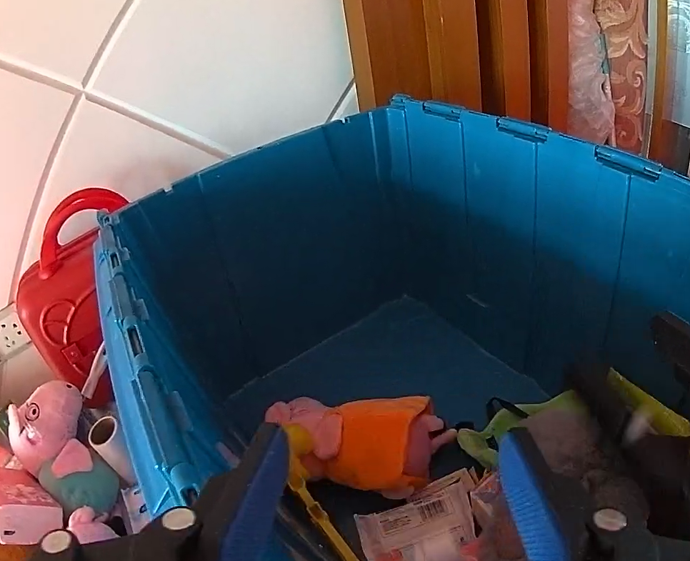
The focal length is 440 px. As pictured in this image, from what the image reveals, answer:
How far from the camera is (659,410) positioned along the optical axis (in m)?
0.32

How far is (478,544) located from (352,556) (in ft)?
0.36

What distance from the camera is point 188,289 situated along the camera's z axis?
0.50m

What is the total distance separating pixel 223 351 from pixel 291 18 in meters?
0.55

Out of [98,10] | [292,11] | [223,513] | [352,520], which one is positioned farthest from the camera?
[292,11]

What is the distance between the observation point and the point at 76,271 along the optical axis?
50.6 cm

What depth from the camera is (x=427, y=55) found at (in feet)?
2.24

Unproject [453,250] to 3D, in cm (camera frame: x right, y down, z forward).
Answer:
(13.8, -3.9, 55.0)

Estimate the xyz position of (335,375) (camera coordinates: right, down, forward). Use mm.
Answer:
(-14, 126, 576)

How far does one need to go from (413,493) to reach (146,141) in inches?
24.55

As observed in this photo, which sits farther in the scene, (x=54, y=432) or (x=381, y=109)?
(x=381, y=109)

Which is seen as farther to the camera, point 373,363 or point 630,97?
point 630,97

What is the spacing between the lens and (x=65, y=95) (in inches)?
20.56

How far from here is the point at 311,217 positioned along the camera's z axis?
55.4 cm

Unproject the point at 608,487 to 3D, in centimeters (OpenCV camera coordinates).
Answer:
(17.5, 13.7, 23.2)

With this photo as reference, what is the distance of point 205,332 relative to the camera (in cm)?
53.0

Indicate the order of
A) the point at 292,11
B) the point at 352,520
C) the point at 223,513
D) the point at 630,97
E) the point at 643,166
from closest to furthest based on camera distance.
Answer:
1. the point at 223,513
2. the point at 643,166
3. the point at 352,520
4. the point at 292,11
5. the point at 630,97

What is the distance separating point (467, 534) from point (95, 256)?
1.417ft

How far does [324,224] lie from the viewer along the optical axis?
56.7cm

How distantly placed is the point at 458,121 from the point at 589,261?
212 mm

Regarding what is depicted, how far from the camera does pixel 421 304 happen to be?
2.156 feet

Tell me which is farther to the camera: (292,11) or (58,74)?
(292,11)

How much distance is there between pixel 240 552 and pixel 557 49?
3.238 feet
